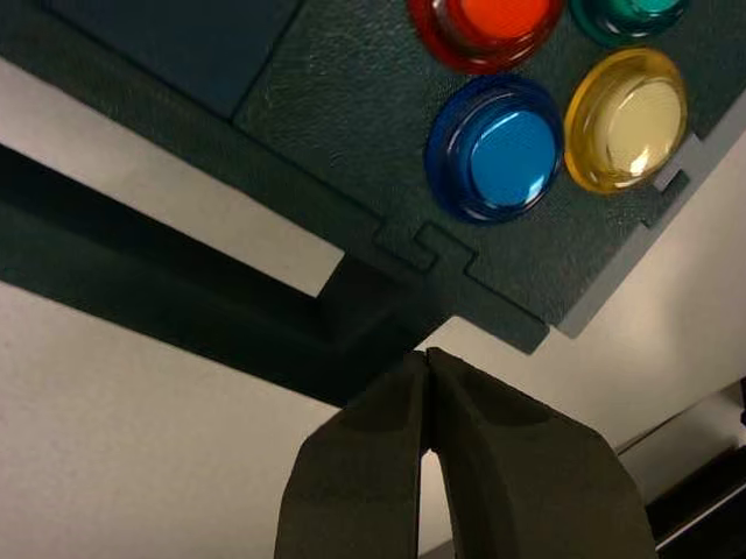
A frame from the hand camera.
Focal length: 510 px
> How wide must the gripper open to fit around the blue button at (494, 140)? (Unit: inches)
1.2 inches.
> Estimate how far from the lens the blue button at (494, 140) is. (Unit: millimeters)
107 millimeters.
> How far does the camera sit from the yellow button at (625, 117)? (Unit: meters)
0.114 meters.
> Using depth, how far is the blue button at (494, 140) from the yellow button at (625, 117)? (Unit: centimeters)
3.3 centimeters.
